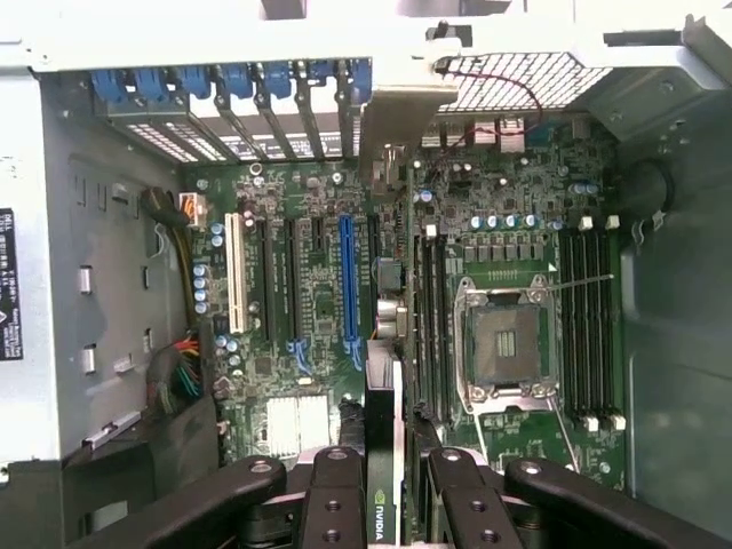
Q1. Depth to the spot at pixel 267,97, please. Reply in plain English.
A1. Depth: 22.5 cm.

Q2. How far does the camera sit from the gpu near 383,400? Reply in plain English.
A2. Approximately 13.3 cm.

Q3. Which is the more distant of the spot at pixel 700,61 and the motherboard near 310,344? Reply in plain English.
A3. The motherboard near 310,344, it's more distant.

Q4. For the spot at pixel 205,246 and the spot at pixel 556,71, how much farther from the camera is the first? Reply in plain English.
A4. That's about 9.2 cm.

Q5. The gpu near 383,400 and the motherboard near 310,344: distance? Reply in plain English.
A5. That's roughly 20.9 cm.

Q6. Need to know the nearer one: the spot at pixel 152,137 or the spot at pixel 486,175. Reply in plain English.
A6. The spot at pixel 152,137.

